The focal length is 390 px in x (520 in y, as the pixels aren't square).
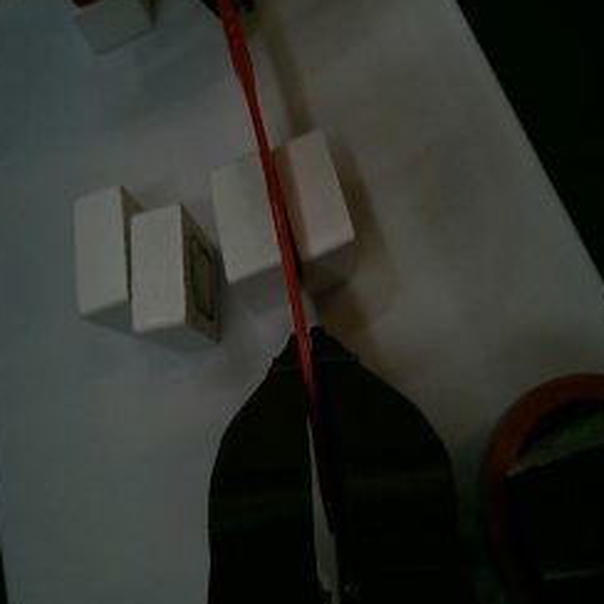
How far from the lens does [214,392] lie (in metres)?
0.16

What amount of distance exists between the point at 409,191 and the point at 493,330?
53mm

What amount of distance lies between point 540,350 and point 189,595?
152 millimetres

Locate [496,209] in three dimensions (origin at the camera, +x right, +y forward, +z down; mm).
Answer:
(78, 155, -28)

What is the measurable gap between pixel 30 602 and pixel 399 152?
20.3 cm

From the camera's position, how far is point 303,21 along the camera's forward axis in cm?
17.6

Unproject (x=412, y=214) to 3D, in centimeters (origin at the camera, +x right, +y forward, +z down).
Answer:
(4.5, 15.8, -2.7)

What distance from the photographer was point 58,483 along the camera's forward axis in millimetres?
159

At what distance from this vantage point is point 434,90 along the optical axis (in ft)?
0.54

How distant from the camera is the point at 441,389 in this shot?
14.7 centimetres

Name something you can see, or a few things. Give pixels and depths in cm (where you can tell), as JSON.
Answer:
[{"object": "red knife", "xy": [241, 63]}, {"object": "white board", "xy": [404, 211], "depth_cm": 15.9}, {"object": "white sushi roll", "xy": [248, 221]}]

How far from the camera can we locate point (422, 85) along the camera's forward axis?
0.543ft

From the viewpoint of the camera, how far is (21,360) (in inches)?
6.63

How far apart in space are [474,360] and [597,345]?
0.149 feet

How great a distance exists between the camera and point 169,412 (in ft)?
0.52
